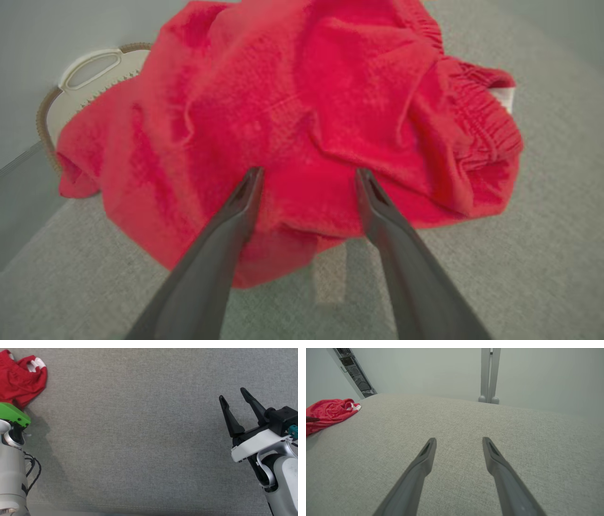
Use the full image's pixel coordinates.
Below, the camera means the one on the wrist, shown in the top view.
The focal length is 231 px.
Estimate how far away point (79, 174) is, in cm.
13.0
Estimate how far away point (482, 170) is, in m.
0.110
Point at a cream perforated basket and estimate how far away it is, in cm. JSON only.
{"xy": [89, 70], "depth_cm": 40.3}
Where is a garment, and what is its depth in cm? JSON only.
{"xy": [302, 104], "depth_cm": 10.9}
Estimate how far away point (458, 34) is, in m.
0.172
